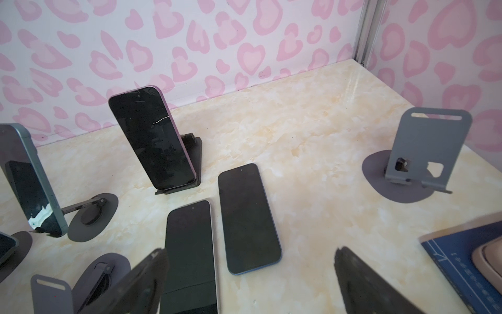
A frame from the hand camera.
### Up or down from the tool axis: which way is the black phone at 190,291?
Down.

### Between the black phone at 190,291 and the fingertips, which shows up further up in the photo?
The fingertips.

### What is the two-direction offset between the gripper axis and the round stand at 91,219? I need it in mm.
269 millimeters left, 137 millimeters down.

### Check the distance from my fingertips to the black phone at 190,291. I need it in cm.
16.8 centimeters.

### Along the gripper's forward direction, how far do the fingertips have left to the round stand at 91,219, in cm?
16.6 centimeters.

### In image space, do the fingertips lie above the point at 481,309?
Yes.

